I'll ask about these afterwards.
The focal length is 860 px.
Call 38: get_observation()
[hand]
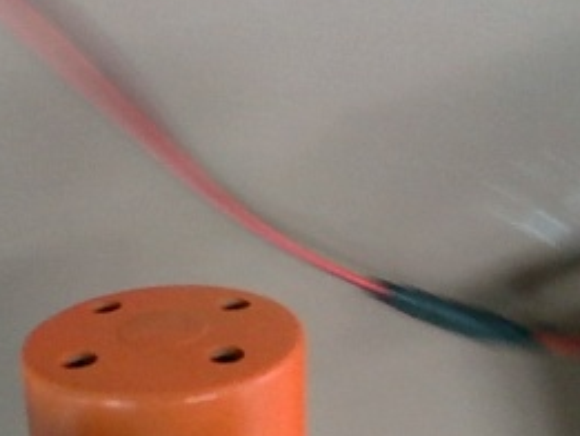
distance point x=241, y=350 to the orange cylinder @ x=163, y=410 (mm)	19
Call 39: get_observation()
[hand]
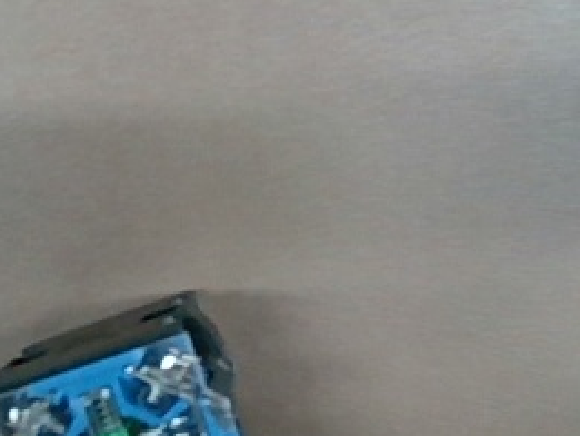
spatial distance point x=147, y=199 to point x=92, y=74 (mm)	23
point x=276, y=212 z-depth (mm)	151
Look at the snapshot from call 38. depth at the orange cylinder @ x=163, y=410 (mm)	118
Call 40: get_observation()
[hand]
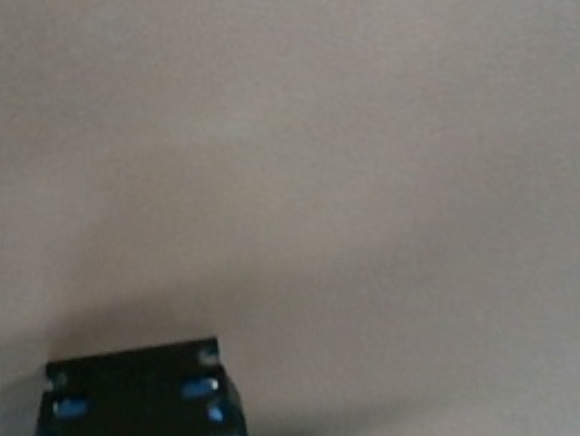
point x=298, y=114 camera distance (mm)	143
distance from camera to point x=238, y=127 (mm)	142
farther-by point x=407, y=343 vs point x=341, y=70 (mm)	28
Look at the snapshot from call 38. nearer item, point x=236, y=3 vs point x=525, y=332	point x=236, y=3
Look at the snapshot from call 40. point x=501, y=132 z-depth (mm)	153
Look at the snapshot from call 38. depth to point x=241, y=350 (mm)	133
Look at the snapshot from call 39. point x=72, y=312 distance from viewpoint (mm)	151
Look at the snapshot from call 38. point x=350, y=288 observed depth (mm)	291
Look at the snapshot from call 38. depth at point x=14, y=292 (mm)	274
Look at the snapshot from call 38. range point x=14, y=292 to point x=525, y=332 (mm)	173
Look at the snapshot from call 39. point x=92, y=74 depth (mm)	145
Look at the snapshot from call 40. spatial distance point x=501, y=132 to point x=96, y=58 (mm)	71
